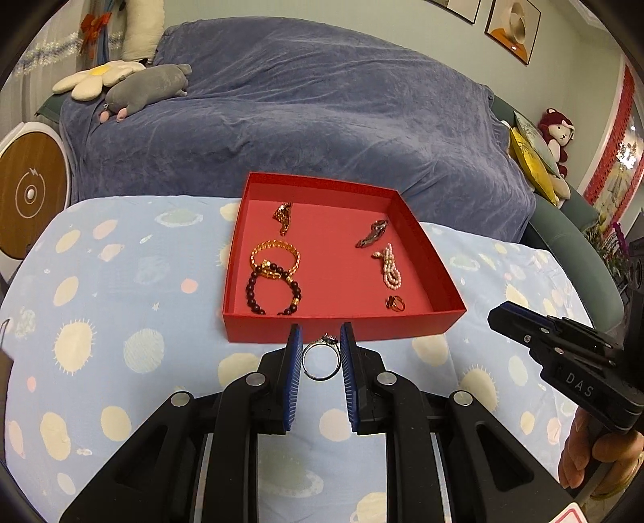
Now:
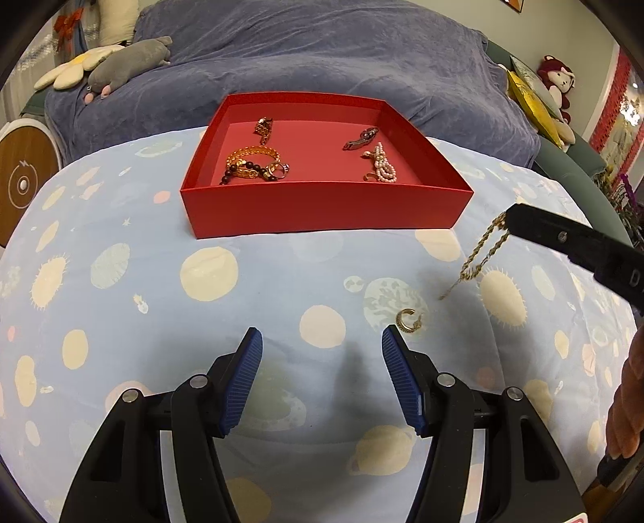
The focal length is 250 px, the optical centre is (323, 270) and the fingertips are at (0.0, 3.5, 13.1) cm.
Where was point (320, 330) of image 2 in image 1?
[334, 428]
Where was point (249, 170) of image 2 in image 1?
[273, 273]
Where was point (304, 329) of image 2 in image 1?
[322, 427]
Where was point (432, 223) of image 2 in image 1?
[427, 332]
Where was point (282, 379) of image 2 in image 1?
[306, 462]
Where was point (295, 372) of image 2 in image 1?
[315, 457]
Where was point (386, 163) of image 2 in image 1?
[393, 269]
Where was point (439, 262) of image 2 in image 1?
[429, 367]
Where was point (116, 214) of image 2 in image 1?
[143, 293]
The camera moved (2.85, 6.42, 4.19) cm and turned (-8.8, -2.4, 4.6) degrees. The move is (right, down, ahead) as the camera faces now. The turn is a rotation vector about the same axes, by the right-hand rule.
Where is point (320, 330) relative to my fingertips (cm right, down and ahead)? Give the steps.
Same point in image 1: (334, 428)
Lens distortion: too large to triangulate
Depth by eye ≈ 15.5 cm
Right of the camera = (x - centre x) * depth / focal length = (320 - 323) * 15.5 / 250 = -0.2 cm
Down from the camera = (y - centre y) * depth / focal length = (330 - 270) * 15.5 / 250 = 3.7 cm
From the fingertips = (right, down, depth) - fingertips = (-0.2, 3.7, 15.5) - (0.0, 3.5, 13.1) = (-0.2, 0.2, 2.4) cm
If I closed now, would that point be between the fingertips? no
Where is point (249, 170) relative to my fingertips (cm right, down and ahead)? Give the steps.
Same point in image 1: (273, 273)
Lens distortion: too large to triangulate
Depth by eye ≈ 22.5 cm
Right of the camera ≈ -7.3 cm
Down from the camera ≈ -9.8 cm
From the fingertips = (right, down, depth) - fingertips = (-7.3, -9.8, 22.5) - (0.0, 3.5, 13.1) = (-7.3, -13.3, 9.4) cm
If I closed now, would that point be between the fingertips? no
